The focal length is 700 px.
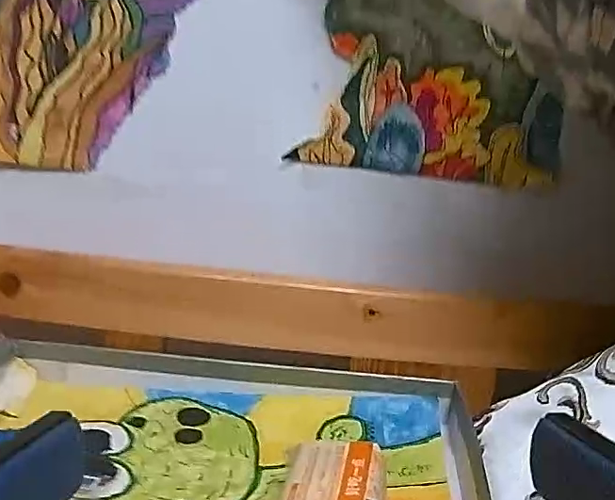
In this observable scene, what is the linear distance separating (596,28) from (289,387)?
330 mm

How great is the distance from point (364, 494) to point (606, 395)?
0.601 feet

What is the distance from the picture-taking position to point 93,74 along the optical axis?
565 millimetres

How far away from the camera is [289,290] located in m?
0.52

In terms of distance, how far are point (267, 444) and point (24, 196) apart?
0.30m

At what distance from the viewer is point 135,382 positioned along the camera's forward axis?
1.705 ft

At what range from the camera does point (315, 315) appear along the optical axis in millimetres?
523

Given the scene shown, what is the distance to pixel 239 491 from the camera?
41.8 centimetres

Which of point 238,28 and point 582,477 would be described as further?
point 238,28

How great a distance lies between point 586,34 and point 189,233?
0.36 metres

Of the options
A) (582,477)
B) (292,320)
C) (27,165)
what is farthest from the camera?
(27,165)

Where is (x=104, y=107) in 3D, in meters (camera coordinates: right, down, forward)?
(-0.173, -0.121, 0.569)

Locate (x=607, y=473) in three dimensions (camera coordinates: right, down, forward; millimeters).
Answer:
(46, 34, 97)

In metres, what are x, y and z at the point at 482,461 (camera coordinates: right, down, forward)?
(0.106, 0.128, 0.401)

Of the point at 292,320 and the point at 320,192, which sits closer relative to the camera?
the point at 292,320

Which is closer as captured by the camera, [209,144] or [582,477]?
[582,477]

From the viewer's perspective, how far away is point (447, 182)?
0.58m

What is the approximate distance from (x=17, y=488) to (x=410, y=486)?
365 millimetres

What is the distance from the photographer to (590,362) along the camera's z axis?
453 mm

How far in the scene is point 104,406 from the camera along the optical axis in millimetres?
497

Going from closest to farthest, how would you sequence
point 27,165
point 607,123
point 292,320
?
point 607,123 → point 292,320 → point 27,165

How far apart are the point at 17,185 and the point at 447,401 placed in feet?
1.32

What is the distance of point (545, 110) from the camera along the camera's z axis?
58.0 cm
